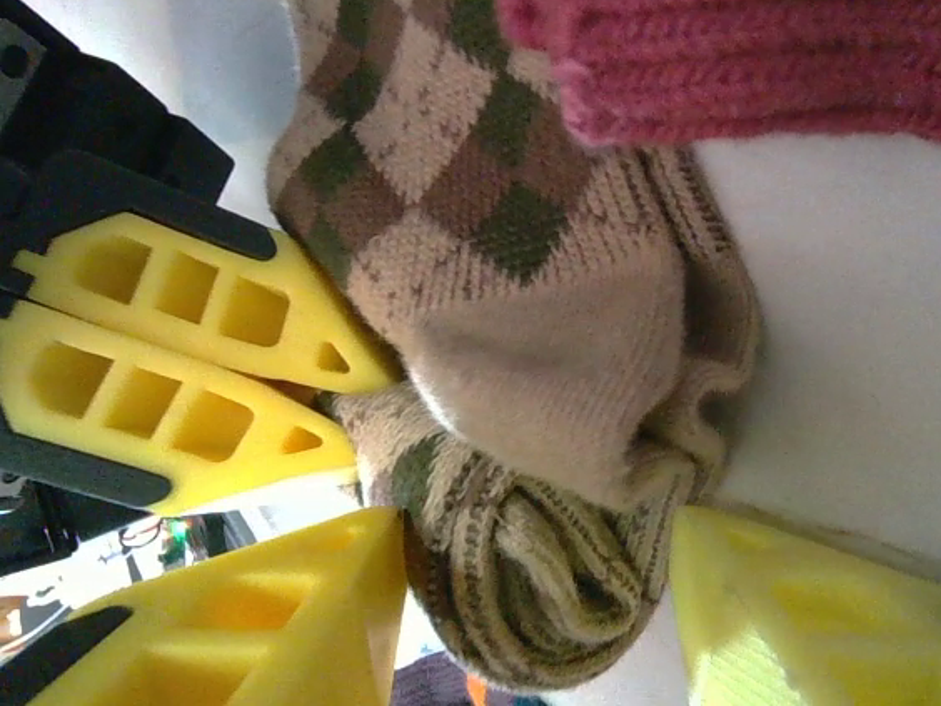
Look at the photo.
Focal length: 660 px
gripper-frame up/down to the brown-tan checkered sock at (513, 259): 3.7 centimeters up
TCP approach offset of the brown-tan checkered sock at (513, 259): 1.5 centimeters
the brown-tan checkered sock at (513, 259) L-R distance from jaws: 0.4 centimeters to the left
